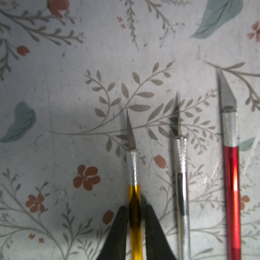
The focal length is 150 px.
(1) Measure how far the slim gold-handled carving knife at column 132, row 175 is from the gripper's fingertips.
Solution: 0.024 meters.
